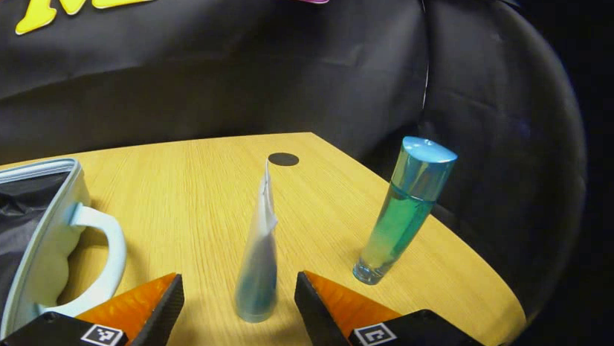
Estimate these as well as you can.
> I'm wondering how far the spot at x=286, y=53 is from the spot at x=392, y=280. Measure in centimeters. Roughly is fine. Leave out the unit.
48
> i need the depth for the spot at x=424, y=71
Measure in centimeters. Roughly is fine. Leave out the unit.
59
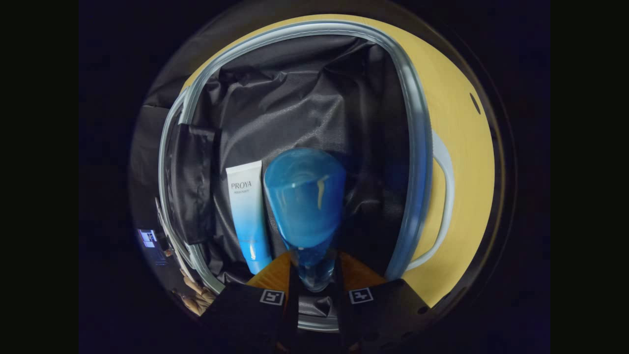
> I'm wondering how far the spot at x=280, y=140 is from the spot at x=239, y=122. Measure in centimeters. Roughly is fine. Leave out the unit.
8
> i need the depth for the spot at x=255, y=283
Measure in centimeters. Roughly is fine. Leave out the unit.
10
